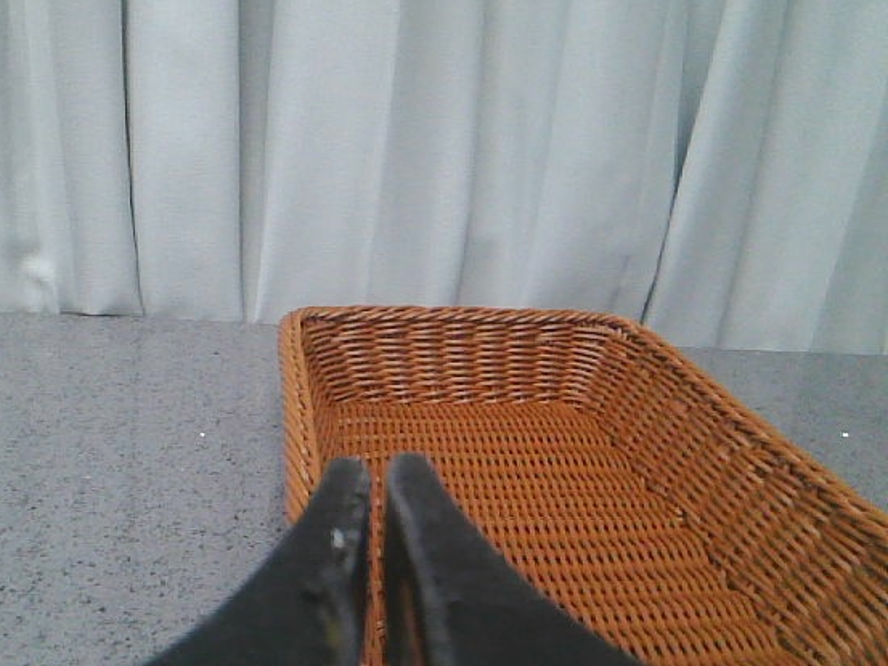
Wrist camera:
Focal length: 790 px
L/R offset from the jaws to the brown wicker basket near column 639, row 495 = right by 5.8 inches
gripper advance to level with the brown wicker basket = 10.7 inches
